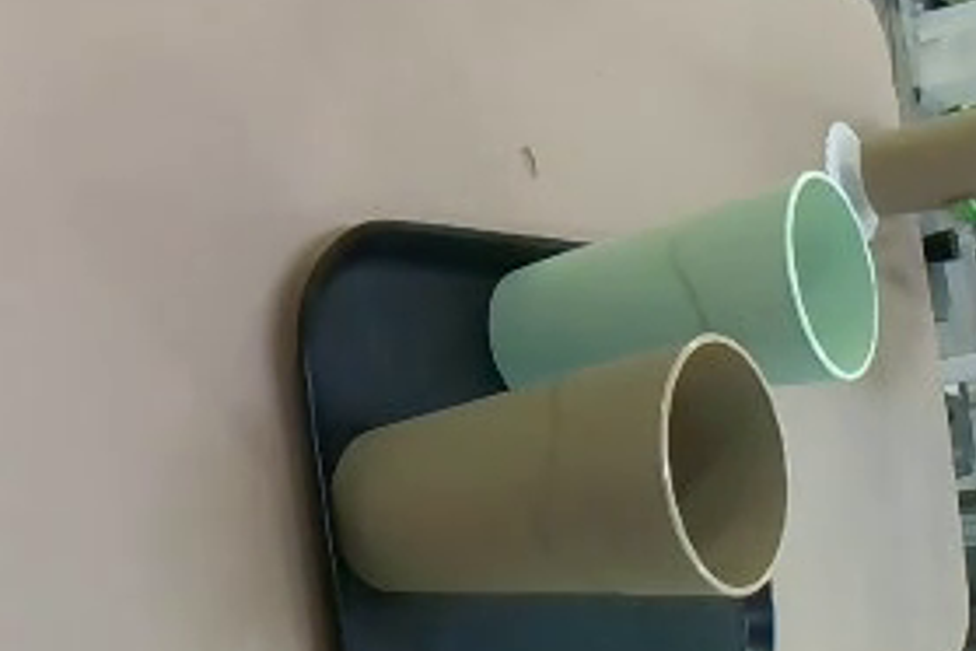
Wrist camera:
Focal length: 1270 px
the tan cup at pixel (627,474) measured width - 72 millimetres
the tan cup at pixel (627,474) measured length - 167 millimetres
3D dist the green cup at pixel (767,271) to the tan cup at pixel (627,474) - 132 millimetres
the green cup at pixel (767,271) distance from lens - 477 millimetres
